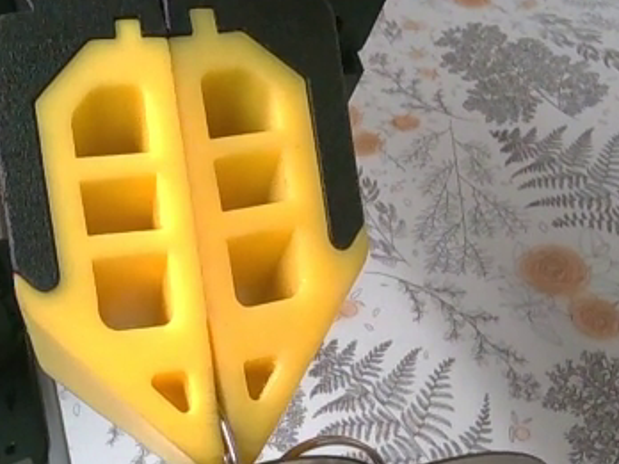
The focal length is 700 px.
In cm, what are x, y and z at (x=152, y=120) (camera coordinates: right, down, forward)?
(-2.2, -1.6, 9.7)

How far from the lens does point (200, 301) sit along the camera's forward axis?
9.7cm

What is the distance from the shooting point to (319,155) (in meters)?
0.106

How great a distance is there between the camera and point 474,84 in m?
0.594

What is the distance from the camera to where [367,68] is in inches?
24.77

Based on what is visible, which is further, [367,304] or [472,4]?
[472,4]

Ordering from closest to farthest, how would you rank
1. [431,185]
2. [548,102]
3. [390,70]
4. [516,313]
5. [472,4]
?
[516,313]
[431,185]
[548,102]
[390,70]
[472,4]

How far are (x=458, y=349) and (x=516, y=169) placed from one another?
0.527 ft

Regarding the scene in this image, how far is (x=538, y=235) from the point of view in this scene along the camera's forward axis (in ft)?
1.571

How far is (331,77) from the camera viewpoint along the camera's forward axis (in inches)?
4.27

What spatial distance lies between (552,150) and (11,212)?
493mm

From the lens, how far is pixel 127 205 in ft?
0.322

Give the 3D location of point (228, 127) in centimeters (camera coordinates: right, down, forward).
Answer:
(-1.3, -1.7, 11.2)

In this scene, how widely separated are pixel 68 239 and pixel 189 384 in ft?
0.086

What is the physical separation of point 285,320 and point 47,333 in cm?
3.4

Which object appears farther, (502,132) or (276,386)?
(502,132)

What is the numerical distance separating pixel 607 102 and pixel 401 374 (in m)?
0.286

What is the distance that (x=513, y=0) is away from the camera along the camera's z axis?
2.199 ft

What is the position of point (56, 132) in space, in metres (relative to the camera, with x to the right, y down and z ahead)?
(-0.035, -0.014, 0.093)

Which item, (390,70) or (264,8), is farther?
(390,70)

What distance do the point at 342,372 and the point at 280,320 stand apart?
33.1 cm

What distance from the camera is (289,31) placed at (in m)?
0.107

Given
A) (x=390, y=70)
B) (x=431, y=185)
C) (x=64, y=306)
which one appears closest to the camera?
(x=64, y=306)
